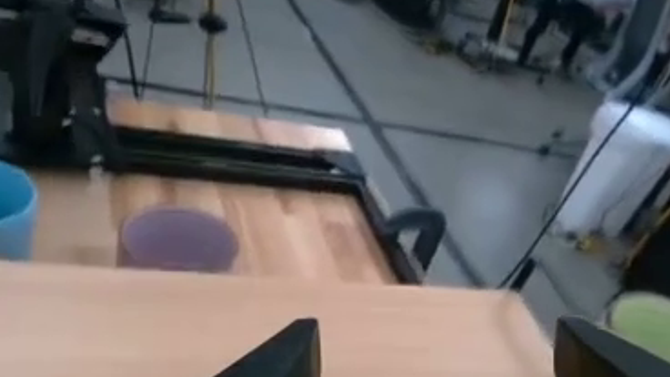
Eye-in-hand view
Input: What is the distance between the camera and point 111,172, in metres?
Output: 0.673 m
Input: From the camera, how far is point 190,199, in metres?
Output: 0.675 m
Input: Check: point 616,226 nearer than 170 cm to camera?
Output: no
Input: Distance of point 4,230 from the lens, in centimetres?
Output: 42.8 cm
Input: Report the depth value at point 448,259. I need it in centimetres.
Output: 231.2 cm
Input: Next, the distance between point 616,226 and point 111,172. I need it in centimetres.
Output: 272.8 cm
